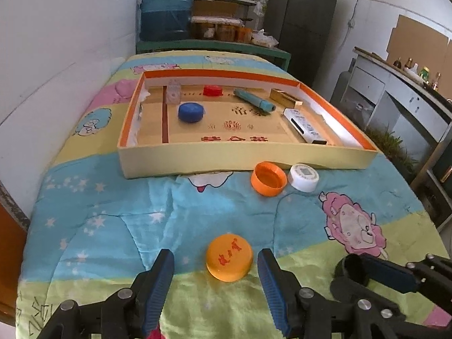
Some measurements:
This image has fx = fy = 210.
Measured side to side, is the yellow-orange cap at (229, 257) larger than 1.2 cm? Yes.
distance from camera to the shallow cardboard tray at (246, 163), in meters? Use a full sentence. The shallow cardboard tray at (246, 163) sits 0.178 m from the camera.
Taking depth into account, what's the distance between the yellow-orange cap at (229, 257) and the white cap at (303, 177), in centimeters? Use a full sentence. The white cap at (303, 177) lies at a distance from the yellow-orange cap at (229, 257) of about 10.3 cm.
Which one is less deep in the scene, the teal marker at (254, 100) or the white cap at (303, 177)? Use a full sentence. Out of the teal marker at (254, 100) and the white cap at (303, 177), closest to the camera is the white cap.
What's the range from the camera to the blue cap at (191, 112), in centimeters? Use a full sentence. The blue cap at (191, 112) appears at a camera distance of 21.8 cm.
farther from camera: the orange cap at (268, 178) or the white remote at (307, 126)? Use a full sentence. Between the orange cap at (268, 178) and the white remote at (307, 126), the more distant from the lens is the white remote.
